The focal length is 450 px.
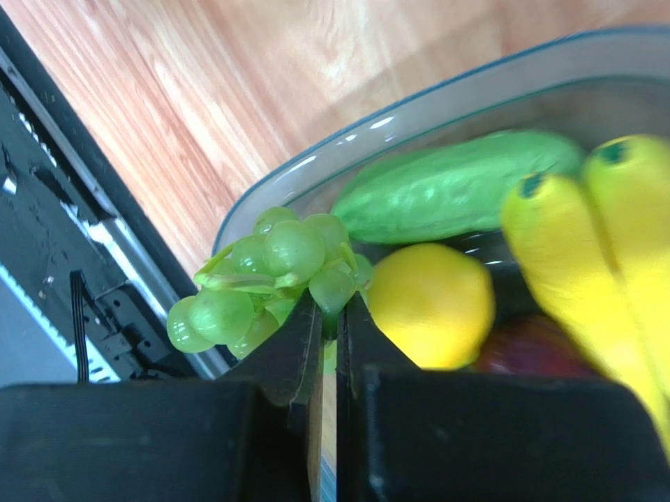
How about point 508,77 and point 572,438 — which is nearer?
point 572,438

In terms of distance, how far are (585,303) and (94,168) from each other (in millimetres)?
318

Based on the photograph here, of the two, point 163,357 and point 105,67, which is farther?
point 163,357

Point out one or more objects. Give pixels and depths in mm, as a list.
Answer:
- grey tray (306, 173): 264 mm
- green grapes (259, 282): 139 mm
- round yellow fruit (432, 302): 217 mm
- cucumber (458, 188): 208 mm

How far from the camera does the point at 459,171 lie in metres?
0.206

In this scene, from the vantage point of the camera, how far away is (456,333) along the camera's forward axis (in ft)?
0.716

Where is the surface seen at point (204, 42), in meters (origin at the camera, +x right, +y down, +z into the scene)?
(-0.076, -0.120, 0.257)

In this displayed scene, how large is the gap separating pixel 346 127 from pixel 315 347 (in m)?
0.184

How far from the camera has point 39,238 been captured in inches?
13.67

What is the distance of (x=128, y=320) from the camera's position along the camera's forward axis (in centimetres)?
35.7

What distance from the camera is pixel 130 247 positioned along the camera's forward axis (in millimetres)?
338

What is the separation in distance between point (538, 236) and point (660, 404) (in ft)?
0.344

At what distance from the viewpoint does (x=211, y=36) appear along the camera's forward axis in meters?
0.254

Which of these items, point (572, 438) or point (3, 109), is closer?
point (572, 438)

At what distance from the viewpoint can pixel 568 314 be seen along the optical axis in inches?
8.47

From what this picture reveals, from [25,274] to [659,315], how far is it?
17.13 inches

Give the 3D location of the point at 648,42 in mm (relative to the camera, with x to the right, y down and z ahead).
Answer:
(144, -95, 206)

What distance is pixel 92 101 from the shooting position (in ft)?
0.955
